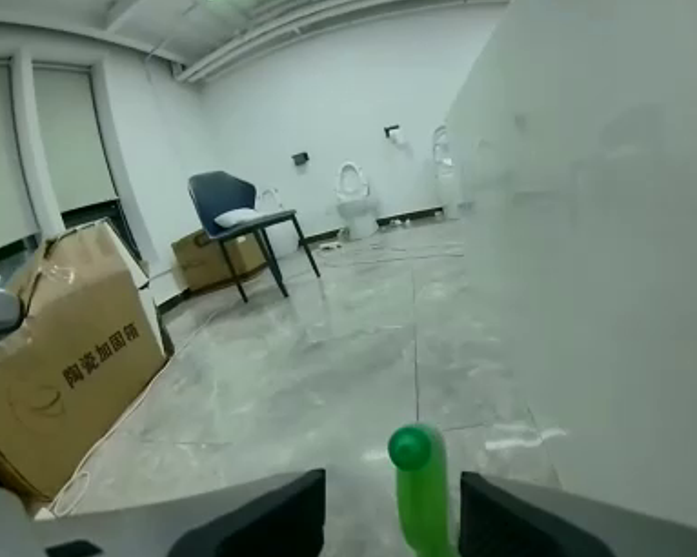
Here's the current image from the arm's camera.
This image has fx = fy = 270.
For my depth test, please say which of the surface at (x=585, y=133) and the surface at (x=179, y=157) is the farther object.
=> The more distant is the surface at (x=179, y=157).
What is the depth value of the surface at (x=253, y=133) (feet)?
=> Close to 11.7 ft.
Which is further into the scene, the surface at (x=390, y=155) or the surface at (x=293, y=259)?
=> Farther: the surface at (x=390, y=155)
Say the depth of the surface at (x=421, y=281). I need it in feet.
=> About 3.8 ft from the camera.
What's the camera's distance to the surface at (x=184, y=323) (feet)?
=> Maybe 5.8 ft.
how far is it the surface at (x=421, y=281) to the surface at (x=179, y=157)
I need it in feet.
=> About 10.7 ft.
